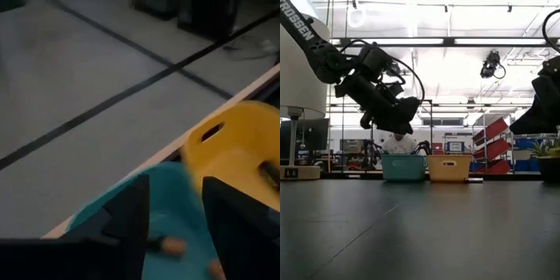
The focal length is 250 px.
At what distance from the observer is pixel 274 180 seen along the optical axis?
236 mm

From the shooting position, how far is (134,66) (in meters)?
1.95

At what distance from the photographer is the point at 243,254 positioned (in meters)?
0.07

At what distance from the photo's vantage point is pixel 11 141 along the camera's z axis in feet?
4.81

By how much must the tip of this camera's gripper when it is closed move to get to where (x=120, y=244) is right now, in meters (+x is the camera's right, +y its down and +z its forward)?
(-0.020, 0.003, -0.053)

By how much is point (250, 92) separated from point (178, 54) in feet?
6.08

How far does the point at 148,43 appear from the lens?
2.19 meters

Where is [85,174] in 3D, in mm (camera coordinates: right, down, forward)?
(-276, 175, 1286)

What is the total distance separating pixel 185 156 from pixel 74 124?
1408 millimetres

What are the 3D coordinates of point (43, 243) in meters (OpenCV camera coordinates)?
(-0.013, 0.014, 0.035)

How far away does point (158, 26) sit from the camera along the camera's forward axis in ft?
7.92

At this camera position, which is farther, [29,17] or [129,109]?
[29,17]

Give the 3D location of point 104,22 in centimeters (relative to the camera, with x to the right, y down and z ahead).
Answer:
(-34.9, -117.1, 252.0)

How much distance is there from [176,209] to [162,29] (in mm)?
2406

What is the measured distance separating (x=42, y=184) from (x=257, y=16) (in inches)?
99.20

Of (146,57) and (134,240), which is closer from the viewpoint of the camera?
(134,240)

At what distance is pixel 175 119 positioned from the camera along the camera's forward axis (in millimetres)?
1529

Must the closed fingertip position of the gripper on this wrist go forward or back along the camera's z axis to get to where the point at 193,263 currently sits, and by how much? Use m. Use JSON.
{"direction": "forward", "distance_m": 0.085}

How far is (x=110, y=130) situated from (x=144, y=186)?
4.645 ft

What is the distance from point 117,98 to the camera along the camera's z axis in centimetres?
169.4

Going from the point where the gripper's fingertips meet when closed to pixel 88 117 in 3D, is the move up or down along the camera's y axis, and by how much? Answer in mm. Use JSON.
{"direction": "up", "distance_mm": 162}

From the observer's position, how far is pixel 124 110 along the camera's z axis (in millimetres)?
1610

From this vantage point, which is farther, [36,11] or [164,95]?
[36,11]

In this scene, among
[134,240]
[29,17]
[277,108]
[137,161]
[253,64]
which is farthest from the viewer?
[29,17]

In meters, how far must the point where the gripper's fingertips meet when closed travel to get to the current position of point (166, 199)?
0.10

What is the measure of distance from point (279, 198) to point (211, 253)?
93 mm

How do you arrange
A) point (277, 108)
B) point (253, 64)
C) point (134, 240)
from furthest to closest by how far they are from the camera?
point (253, 64), point (277, 108), point (134, 240)
